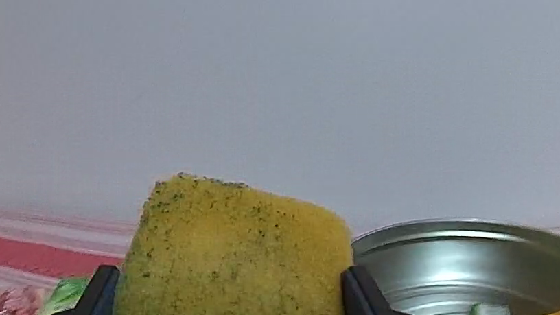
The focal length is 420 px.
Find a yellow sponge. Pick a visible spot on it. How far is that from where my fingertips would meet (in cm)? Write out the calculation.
Where the fingertips would meet: pixel (225, 270), depth ≈ 12.9 cm
Yellow sponge: pixel (230, 272), depth ≈ 10.5 cm
Ahead = object depth − fingertip depth = 10.5 − 12.9 = -2.4 cm
Right of the fingertips ≈ 0.1 cm
Down from the fingertips ≈ -0.6 cm
Distance = √(ahead² + right² + down²) = √((-2.4)² + 0.1² + (-0.6)²) = 2.5 cm
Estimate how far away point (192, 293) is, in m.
0.101
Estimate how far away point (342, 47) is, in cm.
35.5
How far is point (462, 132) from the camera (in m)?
0.358
